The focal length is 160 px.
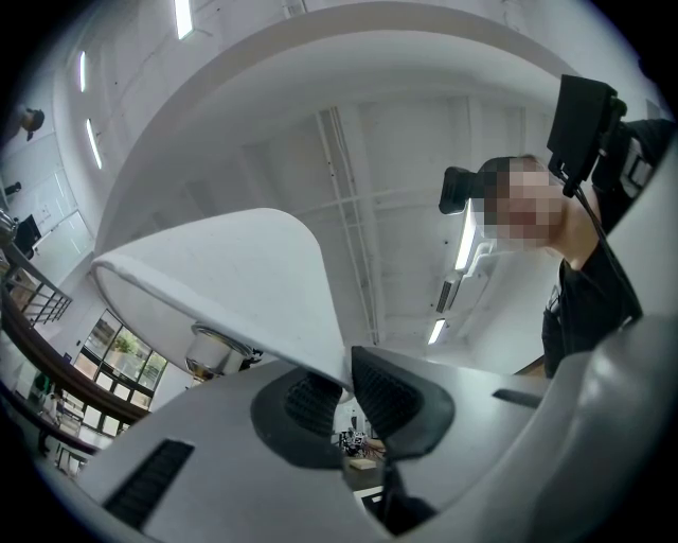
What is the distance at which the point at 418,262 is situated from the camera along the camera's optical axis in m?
2.717

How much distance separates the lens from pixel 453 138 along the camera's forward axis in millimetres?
1420

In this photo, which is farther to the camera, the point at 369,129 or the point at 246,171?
the point at 246,171

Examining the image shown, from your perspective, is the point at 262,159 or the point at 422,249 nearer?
the point at 262,159

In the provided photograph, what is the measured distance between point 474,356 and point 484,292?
2511 millimetres

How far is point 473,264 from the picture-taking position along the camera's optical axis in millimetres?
1922

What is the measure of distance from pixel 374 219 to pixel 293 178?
4.209ft

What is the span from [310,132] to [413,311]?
13.215ft

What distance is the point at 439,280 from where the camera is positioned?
2923 millimetres

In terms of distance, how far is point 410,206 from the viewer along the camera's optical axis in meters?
2.098

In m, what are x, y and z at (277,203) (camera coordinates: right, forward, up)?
(-0.976, 2.260, 1.042)

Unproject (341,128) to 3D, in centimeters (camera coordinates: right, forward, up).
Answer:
(1.2, 147.3, 162.0)

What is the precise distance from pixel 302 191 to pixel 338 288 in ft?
6.742

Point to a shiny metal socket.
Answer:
[216, 346]

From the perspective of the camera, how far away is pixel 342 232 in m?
2.538

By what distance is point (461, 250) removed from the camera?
72.51 inches

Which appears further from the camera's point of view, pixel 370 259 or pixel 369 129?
pixel 370 259

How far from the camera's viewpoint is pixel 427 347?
439.3 centimetres
